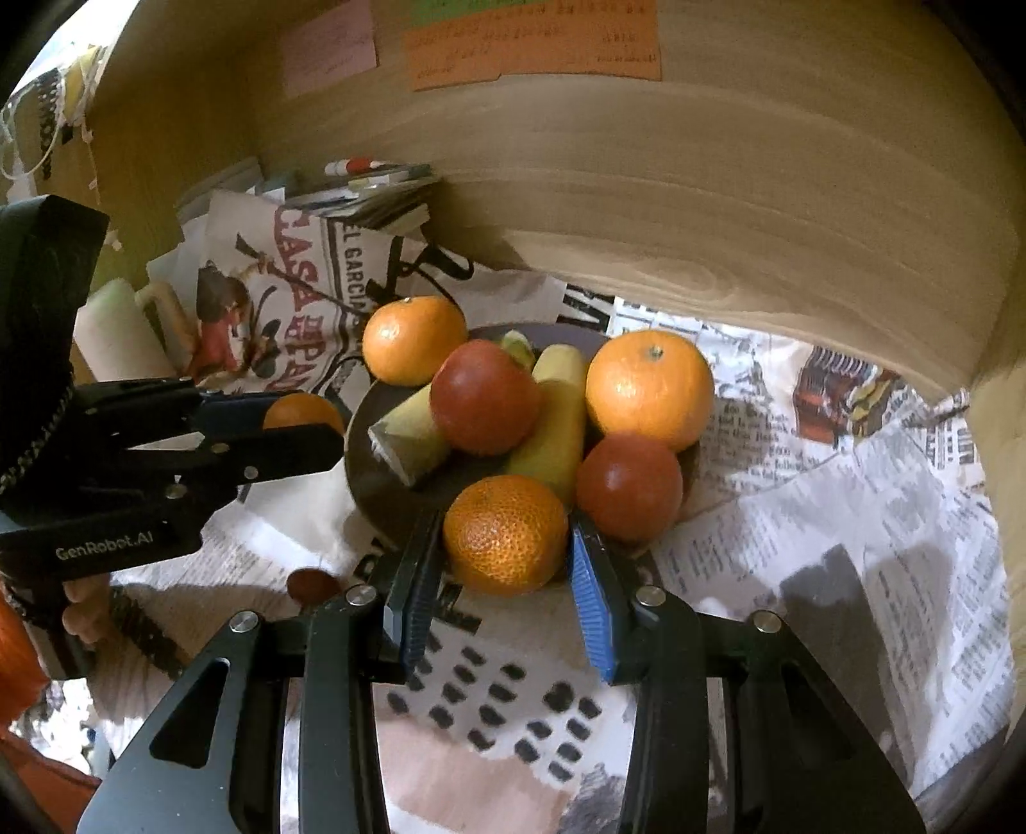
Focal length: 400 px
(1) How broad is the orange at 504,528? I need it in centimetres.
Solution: 3.3 cm
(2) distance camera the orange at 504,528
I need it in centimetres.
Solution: 9.7 cm
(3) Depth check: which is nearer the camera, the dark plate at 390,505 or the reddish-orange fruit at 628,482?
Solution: the reddish-orange fruit
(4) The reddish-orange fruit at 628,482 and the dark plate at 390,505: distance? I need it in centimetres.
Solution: 10.9 cm
